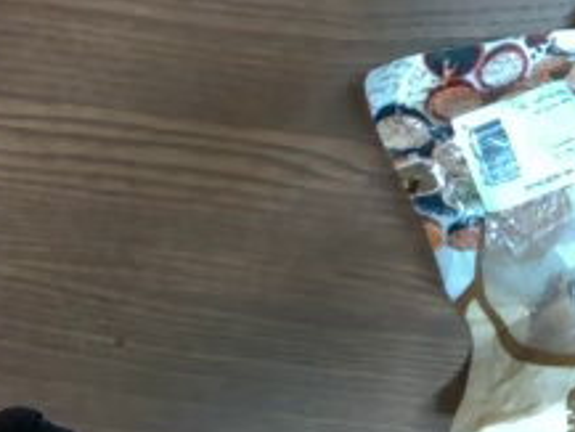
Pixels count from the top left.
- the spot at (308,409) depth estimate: 38.2 centimetres
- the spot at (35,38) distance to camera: 38.2 centimetres
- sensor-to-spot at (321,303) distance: 37.5 centimetres
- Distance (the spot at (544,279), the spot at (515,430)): 6.2 centimetres
